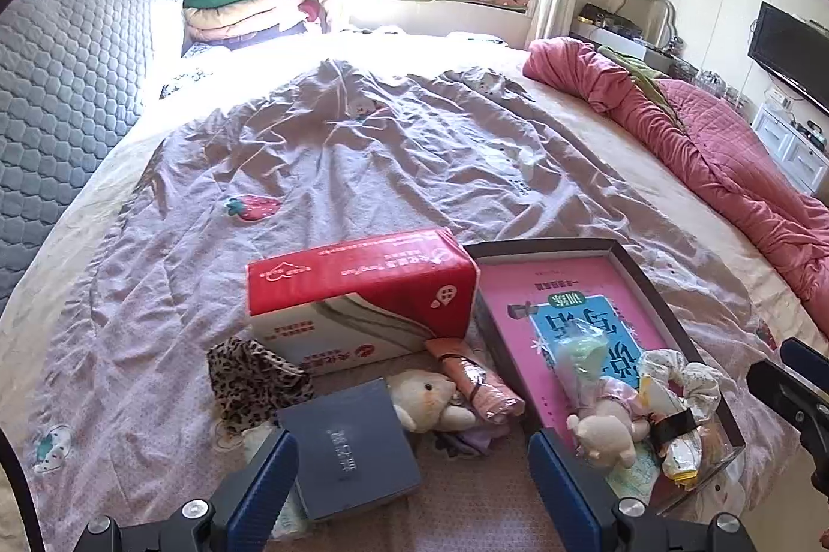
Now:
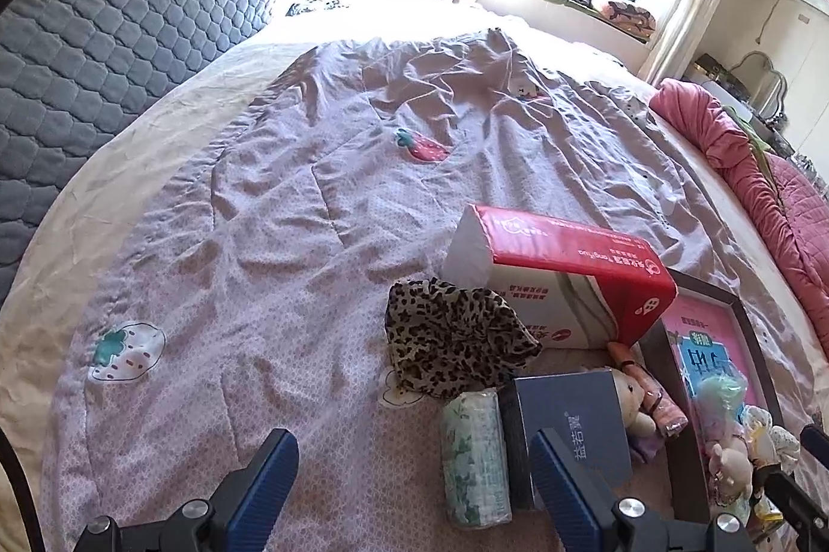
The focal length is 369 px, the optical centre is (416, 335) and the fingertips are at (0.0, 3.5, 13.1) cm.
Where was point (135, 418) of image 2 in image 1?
[64, 493]
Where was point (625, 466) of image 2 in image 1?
[408, 469]
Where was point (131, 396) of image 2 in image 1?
[59, 479]
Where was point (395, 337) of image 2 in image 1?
[219, 393]
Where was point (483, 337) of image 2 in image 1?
[266, 378]
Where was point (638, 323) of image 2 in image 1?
[448, 315]
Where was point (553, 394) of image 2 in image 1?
[317, 415]
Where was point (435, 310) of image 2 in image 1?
[235, 365]
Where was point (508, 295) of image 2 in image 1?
[277, 337]
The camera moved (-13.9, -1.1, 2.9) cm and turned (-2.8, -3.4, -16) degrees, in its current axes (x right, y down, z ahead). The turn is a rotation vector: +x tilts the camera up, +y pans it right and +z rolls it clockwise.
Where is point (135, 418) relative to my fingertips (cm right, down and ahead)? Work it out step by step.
Same point in image 1: (64, 493)
Lens distortion: too large to triangulate
Estimated depth ≈ 17.3 cm
Right of the camera ≈ -17.1 cm
Down from the camera ≈ 5.0 cm
Offset = (right, down, depth) - fingertips = (-17.1, 5.0, 17.3) - (0.0, 3.5, 13.1) = (-17.1, 1.5, 4.2) cm
Between the fingers? no
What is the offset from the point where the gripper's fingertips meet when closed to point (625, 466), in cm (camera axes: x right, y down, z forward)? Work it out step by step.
Same point in image 1: (408, 469)
Lens distortion: too large to triangulate
Estimated depth ≈ 18.8 cm
Right of the camera ≈ 12.7 cm
Down from the camera ≈ 8.0 cm
Offset = (right, down, depth) - fingertips = (12.7, 8.0, 18.8) - (0.0, 3.5, 13.1) = (12.7, 4.5, 5.7) cm
Between the fingers? no
